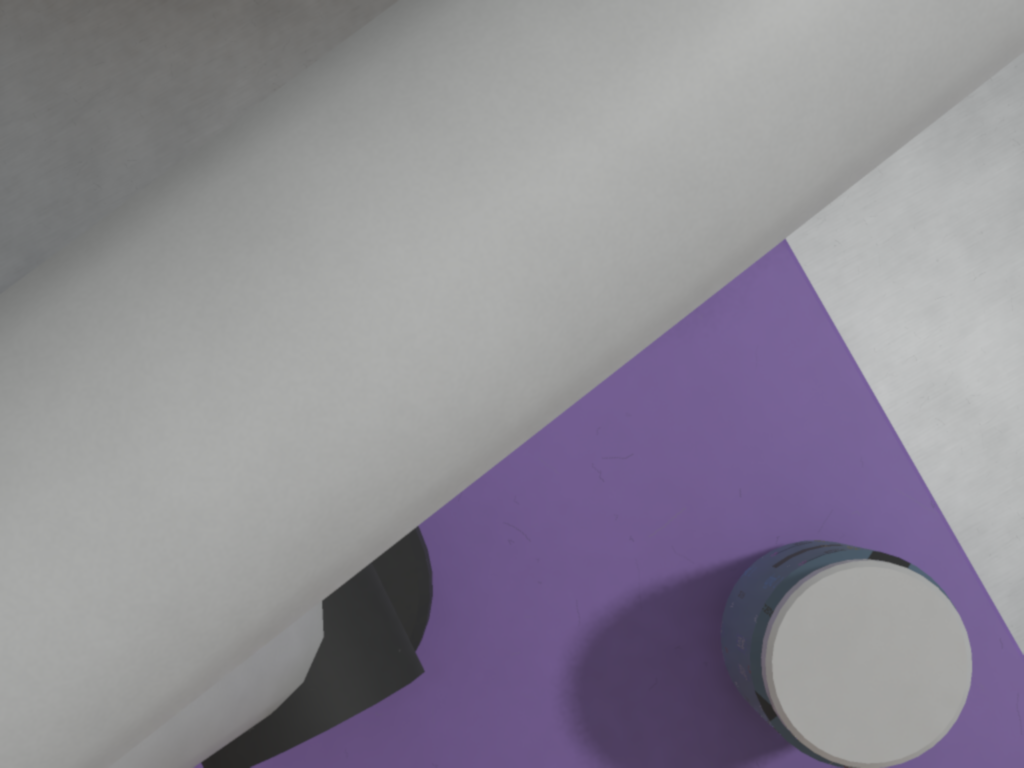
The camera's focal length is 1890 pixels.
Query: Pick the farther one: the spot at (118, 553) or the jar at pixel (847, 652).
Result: jar at pixel (847, 652)
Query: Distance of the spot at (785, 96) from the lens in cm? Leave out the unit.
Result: 25.4
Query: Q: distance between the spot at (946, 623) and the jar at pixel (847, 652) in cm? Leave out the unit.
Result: 3.5
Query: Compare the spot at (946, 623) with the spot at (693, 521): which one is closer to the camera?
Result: spot at (946, 623)
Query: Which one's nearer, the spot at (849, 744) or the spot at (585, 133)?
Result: spot at (585, 133)
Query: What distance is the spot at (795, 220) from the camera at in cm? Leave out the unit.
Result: 27.4
